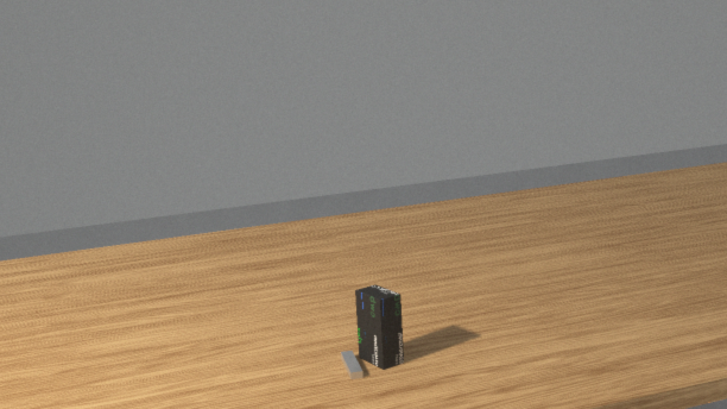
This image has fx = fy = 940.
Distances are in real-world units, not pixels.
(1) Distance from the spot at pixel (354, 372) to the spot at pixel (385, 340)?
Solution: 5.5 centimetres.
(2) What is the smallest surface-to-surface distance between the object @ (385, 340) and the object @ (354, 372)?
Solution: 0.7 centimetres.
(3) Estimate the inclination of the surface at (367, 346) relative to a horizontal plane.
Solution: 90 degrees.
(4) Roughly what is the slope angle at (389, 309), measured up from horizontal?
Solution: 90 degrees.
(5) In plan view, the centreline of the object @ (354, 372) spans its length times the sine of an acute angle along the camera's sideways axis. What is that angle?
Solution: 11 degrees.
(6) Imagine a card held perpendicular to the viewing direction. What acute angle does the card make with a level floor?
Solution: 77 degrees.
